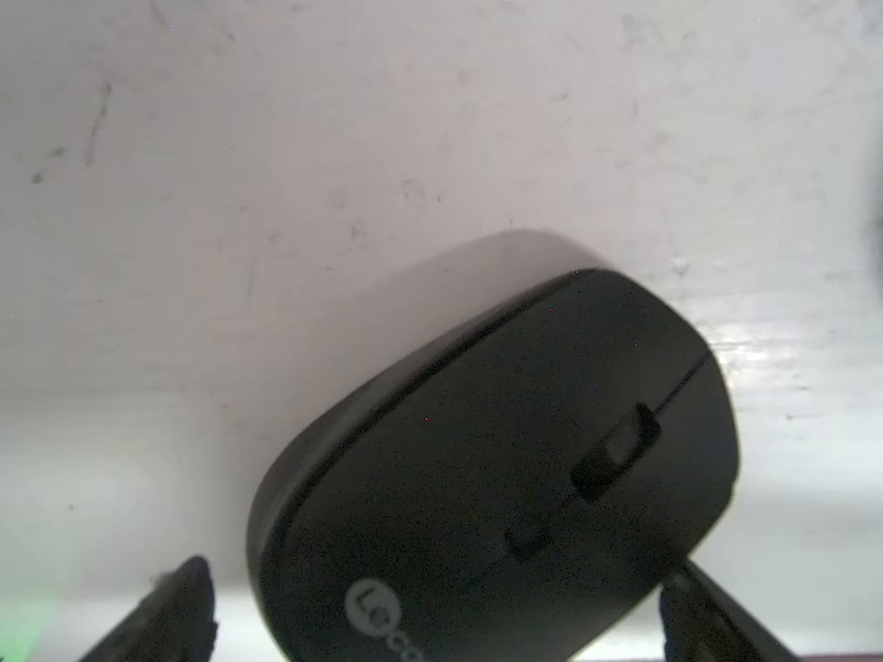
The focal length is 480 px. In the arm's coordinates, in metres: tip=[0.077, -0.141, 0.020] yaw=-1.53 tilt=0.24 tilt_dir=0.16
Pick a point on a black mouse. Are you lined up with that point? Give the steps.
Black mouse: pixel (489, 502)
Where the gripper would land: (431, 578)
Gap right in the image ≈ 0.010 m
Gap up in the image ≈ 0.023 m
Image right, in the arm's axes = (cos(yaw), sin(yaw)) = (cos(-1.53), sin(-1.53)) = (0.041, -0.999)
Image up, in the arm's axes = (-sin(yaw), cos(yaw)) = (0.999, 0.041)
Move = gap right × image right + gap up × image up = 0.010 × (0.041, -0.999) + 0.023 × (0.999, 0.041) = (0.023, -0.009) m
Goal = tip + move = (0.077, -0.141) + (0.023, -0.009) = (0.100, -0.150) m
Distance to move = √(0.023² + (-0.009)²) = 0.025 m
Lined up (within 0.02 m)? 0.025 ≥ 0.02, so no
